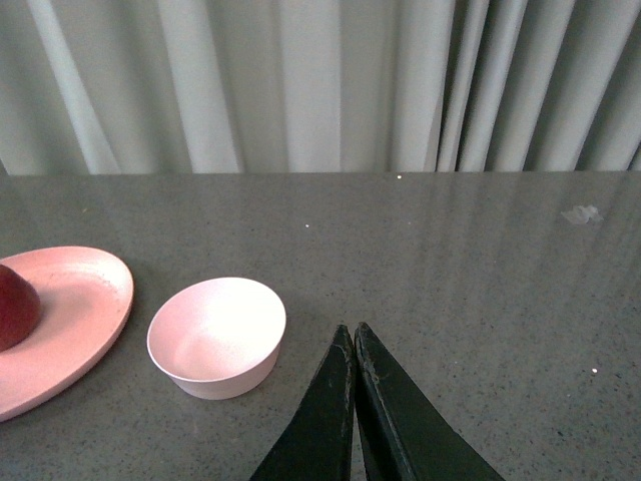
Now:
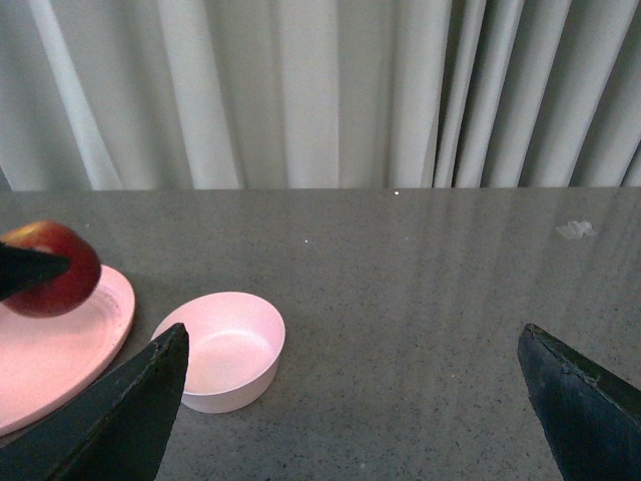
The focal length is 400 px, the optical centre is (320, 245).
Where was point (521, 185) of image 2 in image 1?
[526, 169]
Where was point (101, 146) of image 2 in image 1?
[98, 130]
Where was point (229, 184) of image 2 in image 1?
[229, 168]
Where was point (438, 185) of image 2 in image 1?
[441, 169]
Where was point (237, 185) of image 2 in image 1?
[237, 169]
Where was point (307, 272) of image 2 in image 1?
[309, 257]
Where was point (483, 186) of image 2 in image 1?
[487, 170]
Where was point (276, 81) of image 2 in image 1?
[276, 62]
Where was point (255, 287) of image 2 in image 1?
[256, 272]
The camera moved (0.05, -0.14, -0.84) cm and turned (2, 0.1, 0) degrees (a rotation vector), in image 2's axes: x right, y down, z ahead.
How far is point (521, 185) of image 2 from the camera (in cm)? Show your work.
In image 1: (526, 169)
Lens distortion: small
Without the rotation = (526, 169) rotated by (-2, -0.1, 0) degrees = (524, 183)
Disparity in x = 524 - 521 = 3 px, too small to triangulate
Depth by eye: about 73.3 cm
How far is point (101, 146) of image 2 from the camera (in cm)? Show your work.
In image 1: (98, 130)
Lens distortion: small
Without the rotation = (98, 130) rotated by (-2, -0.1, 0) degrees = (99, 145)
Disparity in x = 99 - 101 = -2 px, too small to triangulate
Depth by eye: about 67.7 cm
